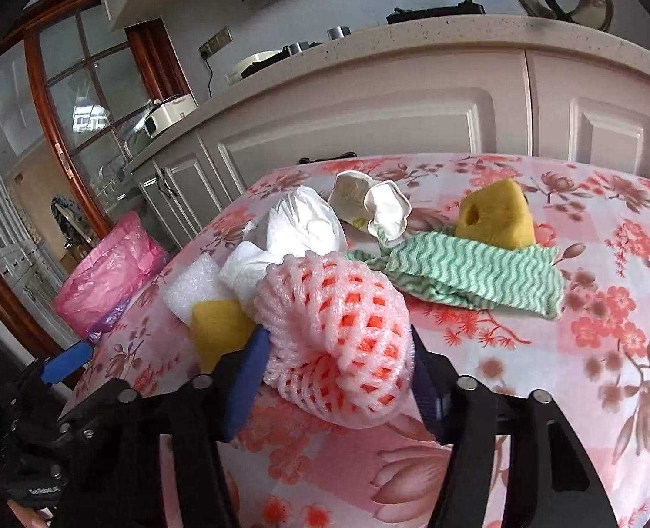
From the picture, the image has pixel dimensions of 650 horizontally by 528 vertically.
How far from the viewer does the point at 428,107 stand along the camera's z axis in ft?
1.062

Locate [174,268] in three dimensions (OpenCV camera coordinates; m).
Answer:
(-0.216, 0.006, 0.343)

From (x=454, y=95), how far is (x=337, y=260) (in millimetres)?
345

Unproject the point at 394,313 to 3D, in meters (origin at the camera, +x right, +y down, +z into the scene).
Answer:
(0.026, 0.019, 0.099)

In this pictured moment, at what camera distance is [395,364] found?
0.093m

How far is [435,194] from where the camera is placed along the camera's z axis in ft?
0.864

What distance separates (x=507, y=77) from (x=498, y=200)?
248mm

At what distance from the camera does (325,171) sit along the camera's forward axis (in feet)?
1.369

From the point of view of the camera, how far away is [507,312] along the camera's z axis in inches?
5.46

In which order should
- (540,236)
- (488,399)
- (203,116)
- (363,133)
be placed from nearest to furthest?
(488,399), (540,236), (363,133), (203,116)

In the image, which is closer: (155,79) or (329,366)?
(329,366)

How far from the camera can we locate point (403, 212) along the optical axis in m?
0.223

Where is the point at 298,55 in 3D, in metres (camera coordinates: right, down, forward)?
(-0.045, -0.325, 0.325)

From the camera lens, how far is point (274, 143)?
51.7 centimetres

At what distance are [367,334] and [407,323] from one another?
19 mm

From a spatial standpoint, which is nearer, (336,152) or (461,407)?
(461,407)

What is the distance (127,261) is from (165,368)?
20.5 cm

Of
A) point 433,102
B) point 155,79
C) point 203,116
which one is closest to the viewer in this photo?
point 433,102

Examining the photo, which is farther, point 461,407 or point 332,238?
point 332,238

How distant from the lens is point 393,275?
0.523ft

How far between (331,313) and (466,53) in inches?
14.61

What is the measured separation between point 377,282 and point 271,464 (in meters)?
0.119

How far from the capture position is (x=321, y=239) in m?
0.192
